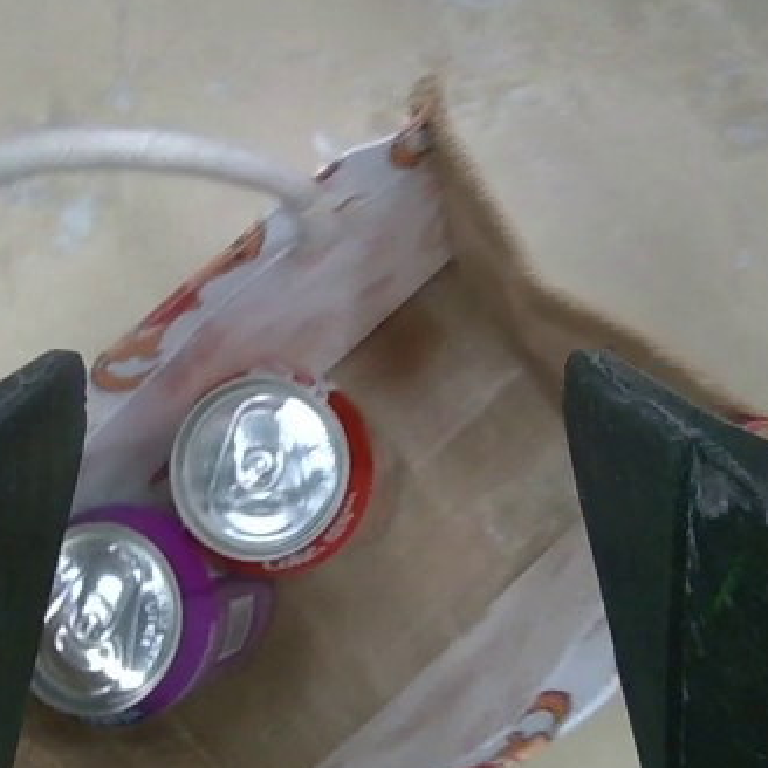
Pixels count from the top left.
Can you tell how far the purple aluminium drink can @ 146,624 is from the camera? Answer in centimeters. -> 26.8 centimeters from the camera.
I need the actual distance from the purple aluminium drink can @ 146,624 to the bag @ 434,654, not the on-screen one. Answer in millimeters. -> Straight line: 137 millimeters.
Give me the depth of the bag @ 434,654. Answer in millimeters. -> Its depth is about 356 millimeters.
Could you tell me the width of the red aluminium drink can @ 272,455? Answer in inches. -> 2.4 inches or so.
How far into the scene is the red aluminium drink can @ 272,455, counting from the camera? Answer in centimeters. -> The depth is 27.5 centimeters.
